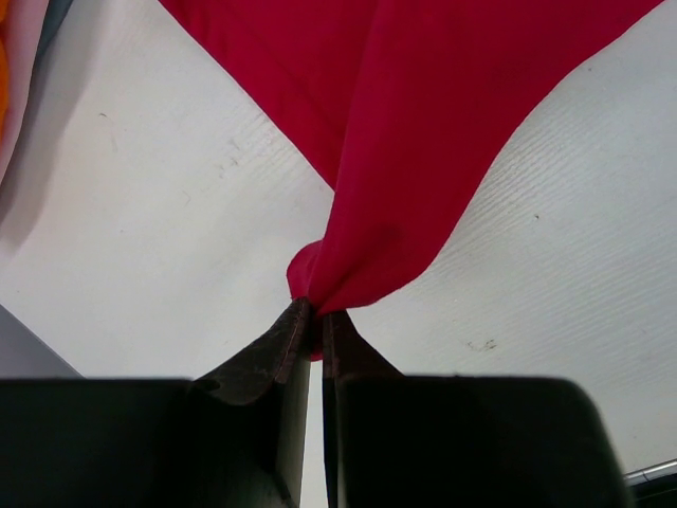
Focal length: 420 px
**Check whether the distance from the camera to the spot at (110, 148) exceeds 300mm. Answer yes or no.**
no

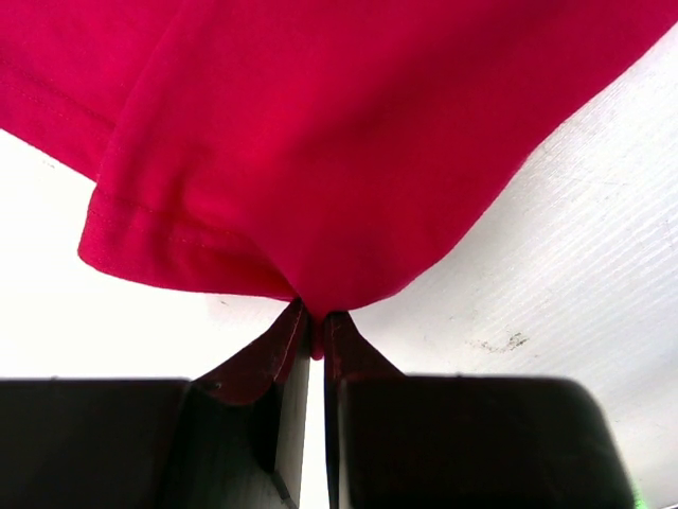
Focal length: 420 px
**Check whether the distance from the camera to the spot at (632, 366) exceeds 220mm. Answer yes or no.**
no

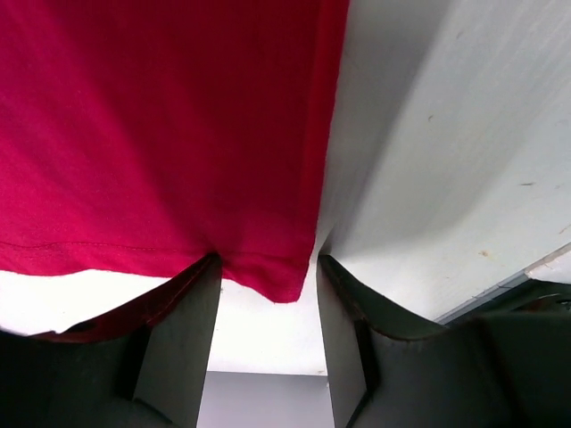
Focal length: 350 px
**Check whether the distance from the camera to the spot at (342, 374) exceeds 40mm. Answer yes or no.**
yes

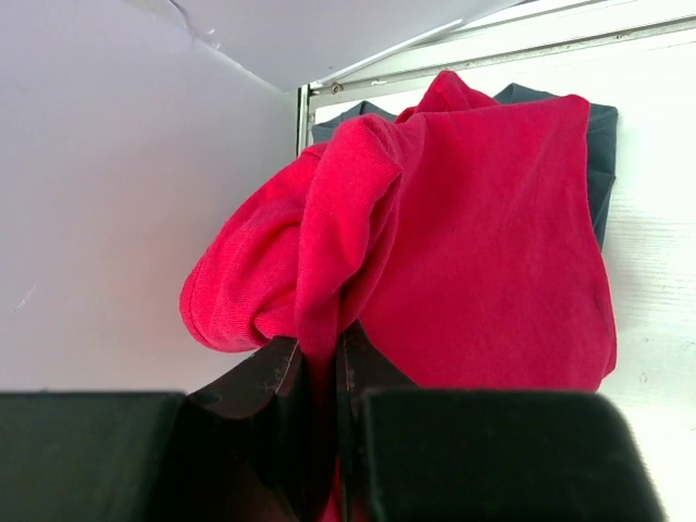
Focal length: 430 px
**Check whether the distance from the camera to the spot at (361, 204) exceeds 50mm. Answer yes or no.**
yes

